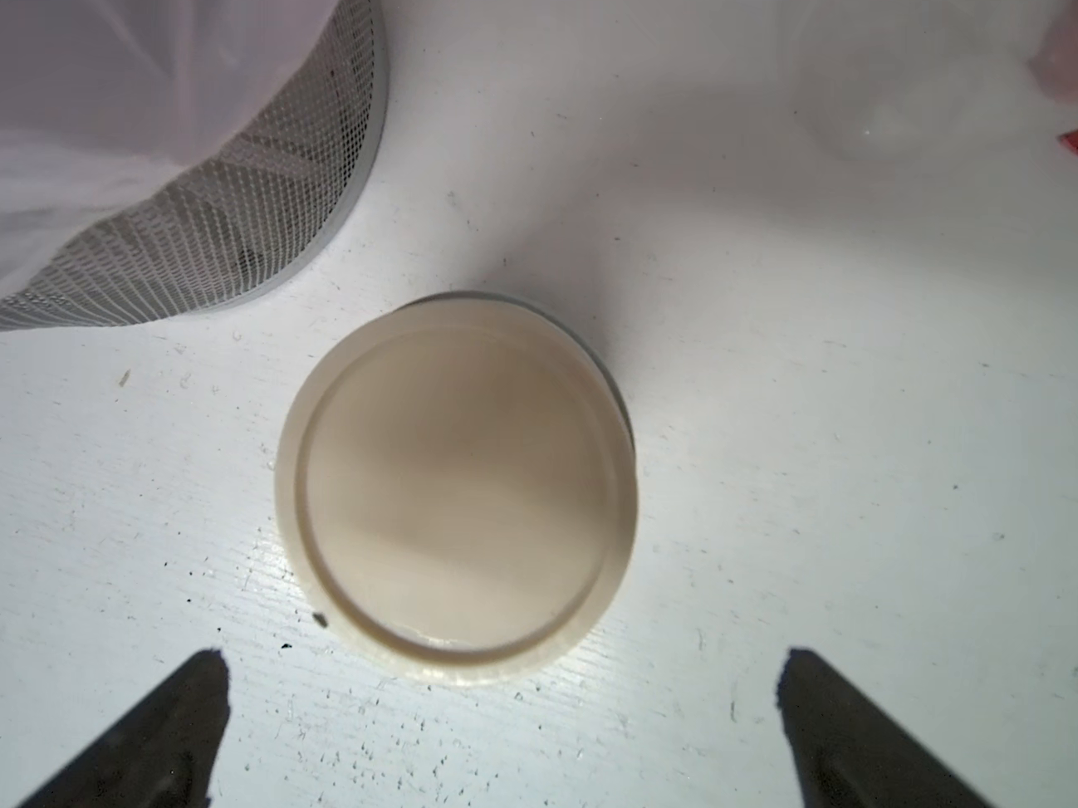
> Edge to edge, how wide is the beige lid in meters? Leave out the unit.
0.079
